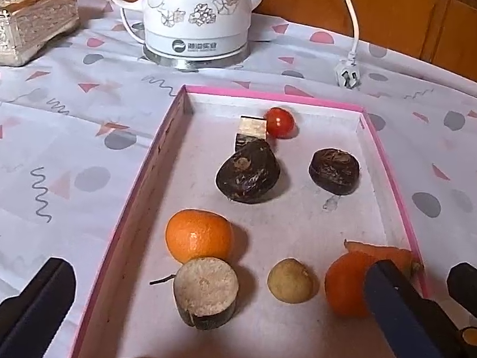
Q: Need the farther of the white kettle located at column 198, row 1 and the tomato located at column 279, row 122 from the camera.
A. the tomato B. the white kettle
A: B. the white kettle
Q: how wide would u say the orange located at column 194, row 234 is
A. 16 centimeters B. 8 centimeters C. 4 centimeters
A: C. 4 centimeters
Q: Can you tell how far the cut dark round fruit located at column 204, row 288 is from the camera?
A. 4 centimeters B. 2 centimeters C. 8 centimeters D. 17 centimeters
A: D. 17 centimeters
